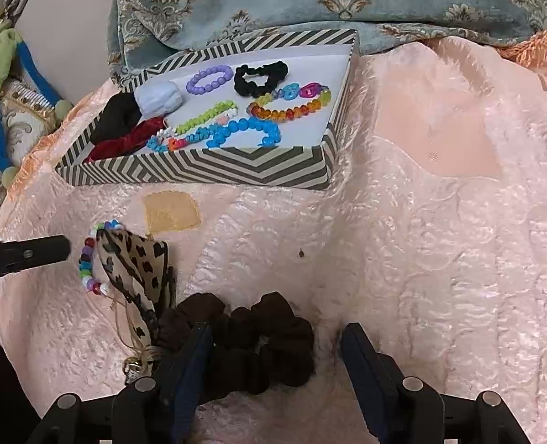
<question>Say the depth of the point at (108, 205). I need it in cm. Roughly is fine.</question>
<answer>24cm</answer>
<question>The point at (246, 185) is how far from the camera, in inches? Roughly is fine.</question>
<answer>8in</answer>
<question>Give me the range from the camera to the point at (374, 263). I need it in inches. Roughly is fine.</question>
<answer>5in</answer>
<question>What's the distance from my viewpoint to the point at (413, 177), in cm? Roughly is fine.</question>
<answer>16cm</answer>
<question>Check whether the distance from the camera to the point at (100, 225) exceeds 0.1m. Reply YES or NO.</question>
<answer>YES</answer>
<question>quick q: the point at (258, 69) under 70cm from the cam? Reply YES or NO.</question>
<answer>YES</answer>
